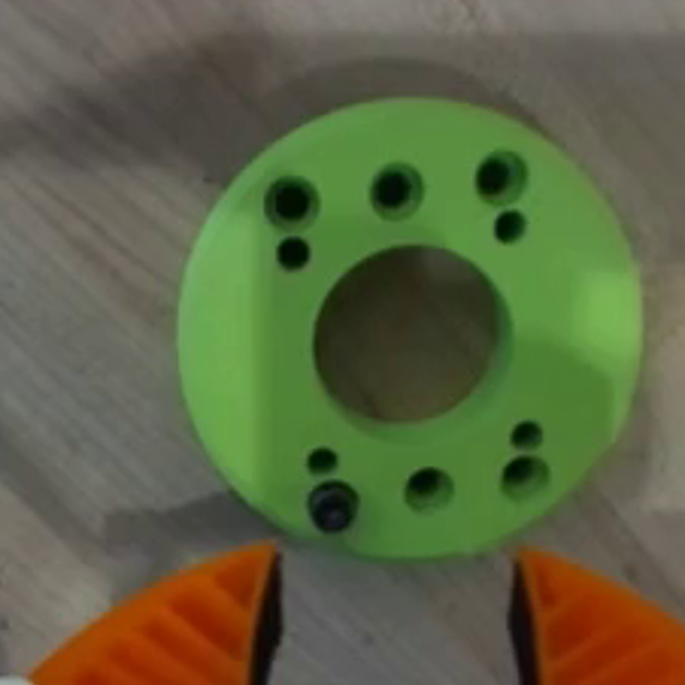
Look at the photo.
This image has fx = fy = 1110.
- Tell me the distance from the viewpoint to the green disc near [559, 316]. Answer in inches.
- 8.2 inches, roughly.
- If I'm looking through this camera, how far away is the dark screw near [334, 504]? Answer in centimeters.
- About 21.9 centimeters.
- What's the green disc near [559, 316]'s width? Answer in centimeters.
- Roughly 8.8 centimeters.
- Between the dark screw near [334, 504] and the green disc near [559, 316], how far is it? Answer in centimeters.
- They're about 5.6 centimeters apart.
